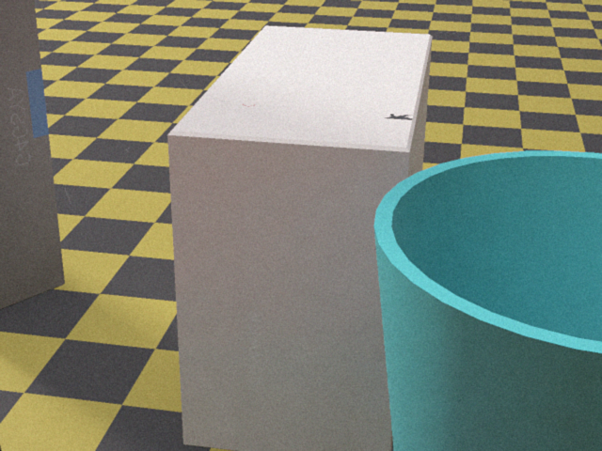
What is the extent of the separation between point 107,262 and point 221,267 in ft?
0.441

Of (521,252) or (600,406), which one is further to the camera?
(521,252)

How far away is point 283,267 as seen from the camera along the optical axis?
228 millimetres

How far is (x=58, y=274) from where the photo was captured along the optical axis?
33.4cm

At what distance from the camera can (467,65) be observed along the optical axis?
611mm

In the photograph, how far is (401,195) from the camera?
0.570 feet

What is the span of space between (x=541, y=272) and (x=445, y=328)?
0.068 meters

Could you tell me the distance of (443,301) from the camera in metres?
0.138

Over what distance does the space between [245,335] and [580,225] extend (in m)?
0.088

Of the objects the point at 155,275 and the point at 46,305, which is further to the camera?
the point at 155,275

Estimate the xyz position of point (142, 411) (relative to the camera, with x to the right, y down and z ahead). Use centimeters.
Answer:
(-4.6, 5.4, 27.1)

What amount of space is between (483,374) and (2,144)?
210 millimetres

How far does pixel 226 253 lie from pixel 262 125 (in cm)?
3.2

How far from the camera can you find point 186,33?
0.679 metres

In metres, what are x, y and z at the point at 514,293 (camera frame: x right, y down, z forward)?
(0.046, 0.015, 0.202)

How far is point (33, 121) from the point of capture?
30.7 cm

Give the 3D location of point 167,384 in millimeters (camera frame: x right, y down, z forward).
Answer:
(-40, 48, 283)

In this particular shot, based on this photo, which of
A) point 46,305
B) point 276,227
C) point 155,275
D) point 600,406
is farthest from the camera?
point 155,275

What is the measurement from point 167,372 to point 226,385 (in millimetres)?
48

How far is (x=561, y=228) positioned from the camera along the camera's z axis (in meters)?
0.198

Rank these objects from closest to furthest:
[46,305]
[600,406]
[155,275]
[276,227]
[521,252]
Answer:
1. [600,406]
2. [521,252]
3. [276,227]
4. [46,305]
5. [155,275]

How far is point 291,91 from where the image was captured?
0.247m
